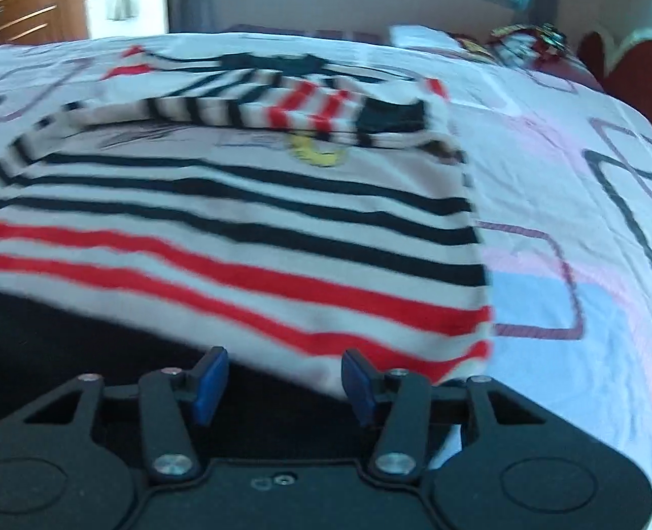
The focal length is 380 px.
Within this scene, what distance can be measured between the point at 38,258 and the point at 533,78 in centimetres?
82.4

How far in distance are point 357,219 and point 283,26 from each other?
6.530 ft

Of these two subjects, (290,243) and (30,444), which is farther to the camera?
(290,243)

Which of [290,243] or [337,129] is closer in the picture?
[290,243]

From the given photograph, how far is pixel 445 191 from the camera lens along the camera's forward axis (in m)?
0.289

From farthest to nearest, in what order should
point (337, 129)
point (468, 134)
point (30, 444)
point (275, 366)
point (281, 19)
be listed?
1. point (281, 19)
2. point (468, 134)
3. point (337, 129)
4. point (275, 366)
5. point (30, 444)

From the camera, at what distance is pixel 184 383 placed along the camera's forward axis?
0.319 ft

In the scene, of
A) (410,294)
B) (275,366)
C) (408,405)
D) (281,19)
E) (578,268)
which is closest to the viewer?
(408,405)

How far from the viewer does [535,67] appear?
1.251m

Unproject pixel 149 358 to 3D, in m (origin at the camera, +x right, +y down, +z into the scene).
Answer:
(-0.085, 0.046, 0.165)

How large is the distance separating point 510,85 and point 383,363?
24.01 inches

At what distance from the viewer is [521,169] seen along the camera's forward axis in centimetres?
35.3

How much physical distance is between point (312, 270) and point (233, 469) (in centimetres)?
16.6

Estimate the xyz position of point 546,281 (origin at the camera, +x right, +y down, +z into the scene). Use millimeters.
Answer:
(163, 11, 243)

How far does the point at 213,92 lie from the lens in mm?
357

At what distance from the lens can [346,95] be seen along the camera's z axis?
393 millimetres

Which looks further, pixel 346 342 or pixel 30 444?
pixel 346 342

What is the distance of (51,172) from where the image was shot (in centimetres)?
26.3

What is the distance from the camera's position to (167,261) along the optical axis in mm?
206

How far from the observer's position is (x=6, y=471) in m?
0.040

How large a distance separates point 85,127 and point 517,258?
421 mm

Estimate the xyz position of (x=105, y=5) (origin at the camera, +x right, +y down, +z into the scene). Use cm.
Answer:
(-209.7, -262.1, 259.7)

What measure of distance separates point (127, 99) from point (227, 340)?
1.028 ft
